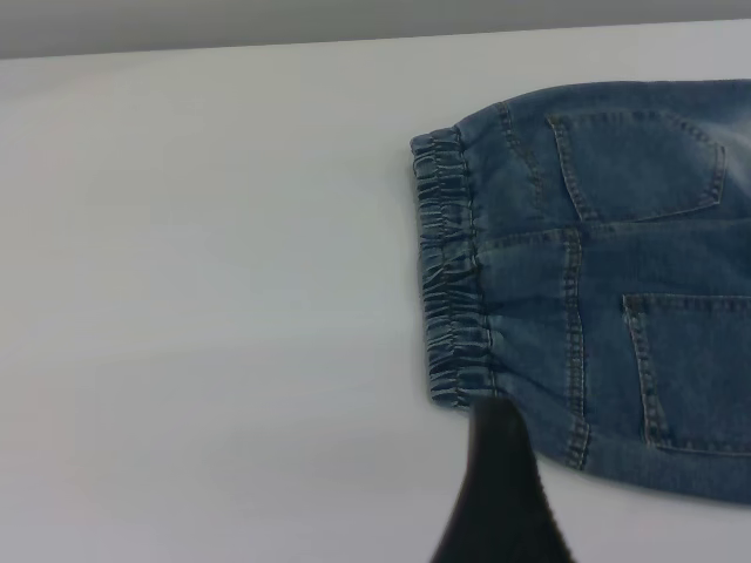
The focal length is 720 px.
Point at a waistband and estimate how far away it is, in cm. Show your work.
Pixel: (452, 271)
Endpoints: (423, 270), (477, 265)
Size in pixels = √((477 - 423)² + (270 - 265)²) = 54 px
Actual size ≈ 4.0 cm
Distance from the camera = focal length × actual size / size in pixels = 720 × 4.0 / 54 = 53.3 cm
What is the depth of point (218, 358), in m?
0.490
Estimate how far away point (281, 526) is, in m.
0.424
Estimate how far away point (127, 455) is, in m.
0.451
